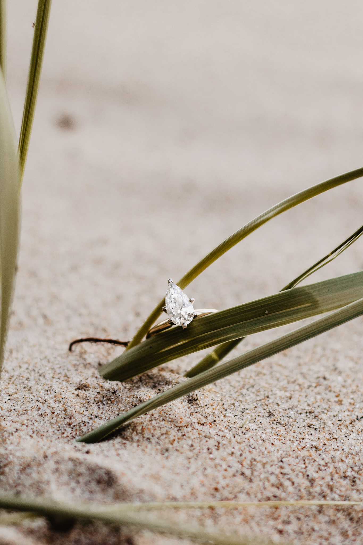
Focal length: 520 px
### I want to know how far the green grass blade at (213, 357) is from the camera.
Approximately 135 mm

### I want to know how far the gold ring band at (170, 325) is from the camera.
Approximately 124 mm

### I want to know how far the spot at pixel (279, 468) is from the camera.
Approximately 115 mm

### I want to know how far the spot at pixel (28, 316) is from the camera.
Approximately 176 mm

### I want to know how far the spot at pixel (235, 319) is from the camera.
Approximately 116 mm

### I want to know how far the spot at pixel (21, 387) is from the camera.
Approximately 131 mm

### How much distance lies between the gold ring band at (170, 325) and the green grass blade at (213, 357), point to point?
Approximately 18 mm

